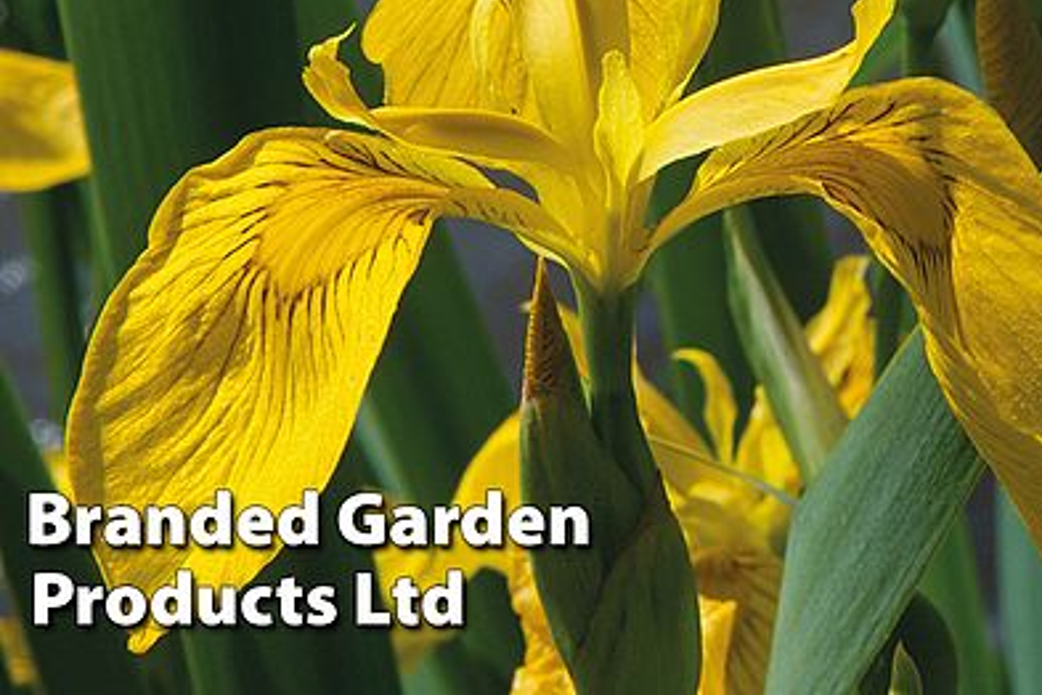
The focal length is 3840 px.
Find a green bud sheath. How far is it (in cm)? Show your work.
Location: (621, 497)
Edge pixels: (542, 263), (642, 688)
Apparent size = sqrt((642 - 542)^2 + (688 - 263)^2) = 437 px
Real size: about 3.7 cm
Distance = focal length * real size / apparent size = 3840 * 3.7 / 437 = 32.5 cm
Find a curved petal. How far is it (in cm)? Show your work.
Location: (258, 332)
Edge pixels: (99, 555), (396, 147)
Apparent size = sqrt((396 - 99)^2 + (555 - 147)^2) = 505 px
Real size: about 4.2 cm
Distance = focal length * real size / apparent size = 3840 * 4.2 / 505 = 31.9 cm
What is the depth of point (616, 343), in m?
0.33
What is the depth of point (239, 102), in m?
0.37
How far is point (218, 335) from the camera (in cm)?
32.2
